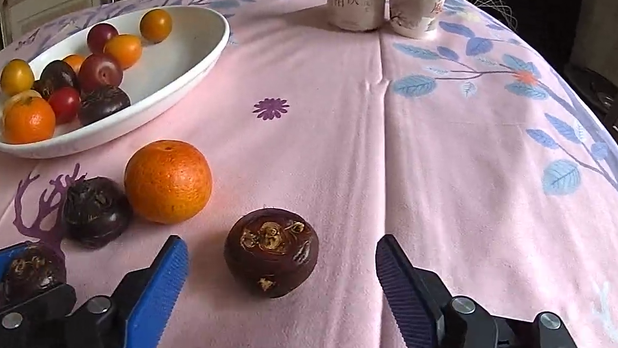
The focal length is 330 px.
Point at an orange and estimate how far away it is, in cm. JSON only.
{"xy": [167, 176], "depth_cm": 14.5}
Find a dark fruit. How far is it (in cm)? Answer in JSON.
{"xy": [270, 248], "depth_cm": 13.3}
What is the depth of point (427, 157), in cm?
18.4
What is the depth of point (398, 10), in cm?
29.5
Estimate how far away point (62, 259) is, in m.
0.148
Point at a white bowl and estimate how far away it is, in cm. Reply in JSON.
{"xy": [170, 66], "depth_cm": 29.0}
